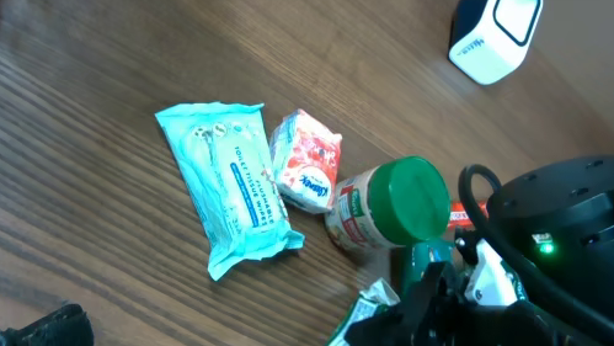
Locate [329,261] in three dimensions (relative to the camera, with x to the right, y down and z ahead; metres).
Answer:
(0.019, 0.076, 0.342)

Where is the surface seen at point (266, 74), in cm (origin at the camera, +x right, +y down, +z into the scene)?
(-3.7, -8.8, 36.1)

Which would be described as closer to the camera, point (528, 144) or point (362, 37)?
point (362, 37)

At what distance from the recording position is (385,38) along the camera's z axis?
471 mm

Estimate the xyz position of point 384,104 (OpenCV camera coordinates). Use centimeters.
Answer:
(8.4, -7.4, 43.8)

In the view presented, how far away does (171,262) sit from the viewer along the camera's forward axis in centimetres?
27.1

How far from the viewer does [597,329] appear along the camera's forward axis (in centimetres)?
15.7

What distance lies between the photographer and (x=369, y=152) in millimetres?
404

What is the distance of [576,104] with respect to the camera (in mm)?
725

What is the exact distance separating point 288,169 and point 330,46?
0.17m

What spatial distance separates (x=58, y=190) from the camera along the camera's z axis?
0.807 feet

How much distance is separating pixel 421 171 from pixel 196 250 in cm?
17.8

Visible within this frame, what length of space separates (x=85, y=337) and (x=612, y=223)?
177 millimetres

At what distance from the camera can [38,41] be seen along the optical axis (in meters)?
0.26

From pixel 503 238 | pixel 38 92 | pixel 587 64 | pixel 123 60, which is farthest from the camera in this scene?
pixel 587 64

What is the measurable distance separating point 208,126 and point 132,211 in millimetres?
78

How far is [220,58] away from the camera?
13.34 inches

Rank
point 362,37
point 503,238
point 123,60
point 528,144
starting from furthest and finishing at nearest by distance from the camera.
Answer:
point 528,144
point 362,37
point 123,60
point 503,238

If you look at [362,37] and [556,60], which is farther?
[556,60]

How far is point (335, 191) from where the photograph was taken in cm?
33.6

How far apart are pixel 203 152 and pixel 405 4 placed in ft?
1.21

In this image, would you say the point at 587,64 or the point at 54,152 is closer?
the point at 54,152

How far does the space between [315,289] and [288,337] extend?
0.145ft
